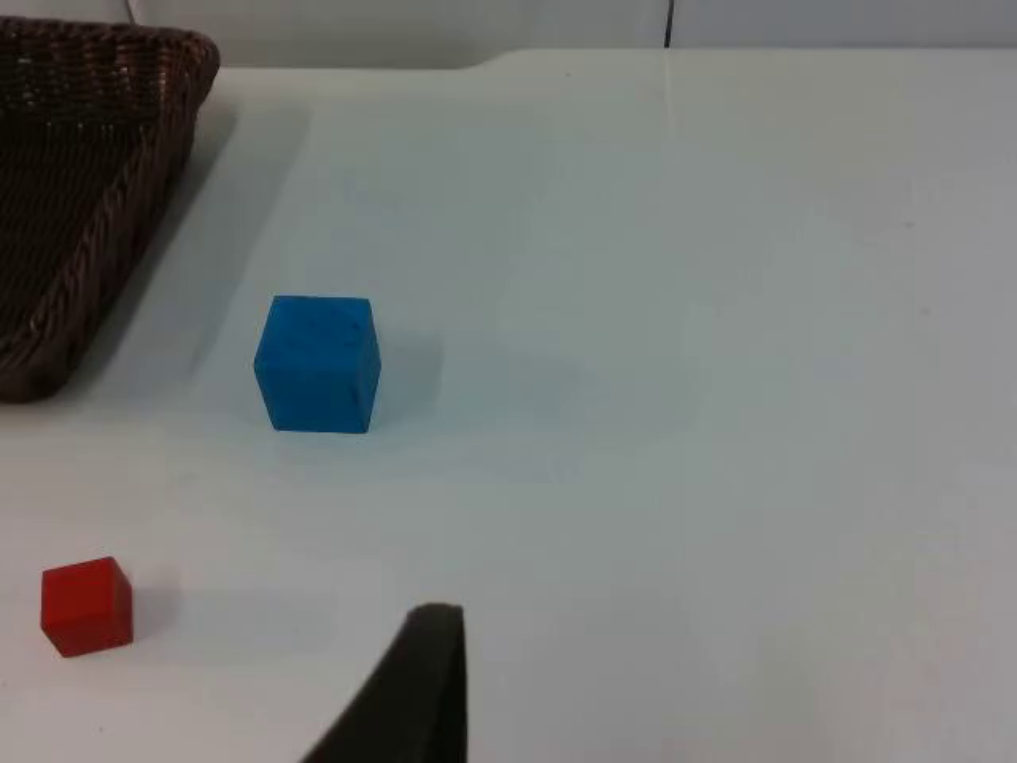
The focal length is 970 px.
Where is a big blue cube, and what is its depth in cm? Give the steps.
Position in the image: (320, 366)
Endpoints: (314, 430), (319, 297)
Size in pixels = √((319 − 314)² + (430 − 297)²) = 133 px
Real size ≈ 6.8 cm
Distance = focal length × real size / size in pixels = 970 × 6.8 / 133 = 49.6 cm
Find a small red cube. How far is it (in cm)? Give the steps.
Position in the image: (88, 604)
Endpoints: (77, 563), (95, 651)
Size in pixels = √((95 − 77)² + (651 − 563)²) = 90 px
Real size ≈ 3.9 cm
Distance = focal length × real size / size in pixels = 970 × 3.9 / 90 = 42.0 cm
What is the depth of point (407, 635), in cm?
10.5
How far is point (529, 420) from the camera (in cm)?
50.3
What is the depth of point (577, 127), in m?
0.672
